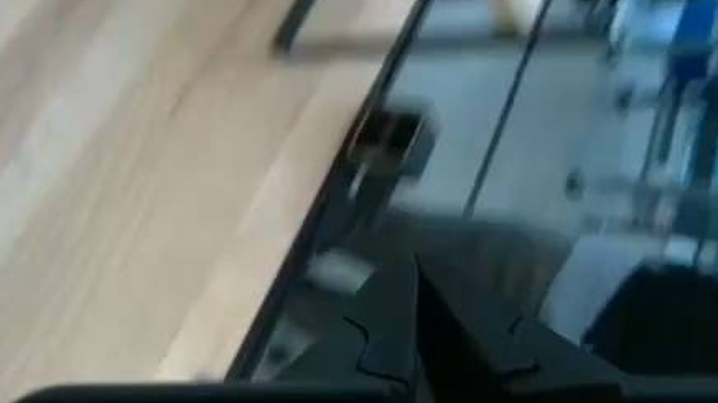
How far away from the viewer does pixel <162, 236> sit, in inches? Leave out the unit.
10.3

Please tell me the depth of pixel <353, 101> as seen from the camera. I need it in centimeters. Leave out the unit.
36.1

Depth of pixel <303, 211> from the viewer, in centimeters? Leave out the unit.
33.8

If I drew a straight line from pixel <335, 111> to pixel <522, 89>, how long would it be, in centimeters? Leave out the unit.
249.4

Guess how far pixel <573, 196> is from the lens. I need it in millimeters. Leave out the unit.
3329

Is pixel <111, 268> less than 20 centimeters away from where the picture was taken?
nope

